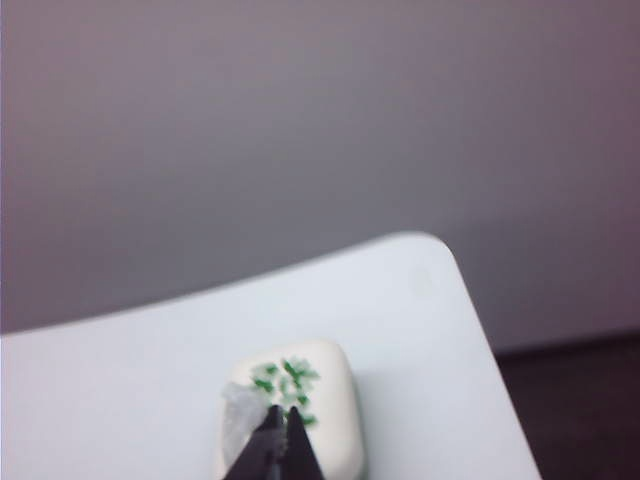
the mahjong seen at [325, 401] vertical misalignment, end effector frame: 144 millimeters down.
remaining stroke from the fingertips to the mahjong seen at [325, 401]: 120 millimeters.
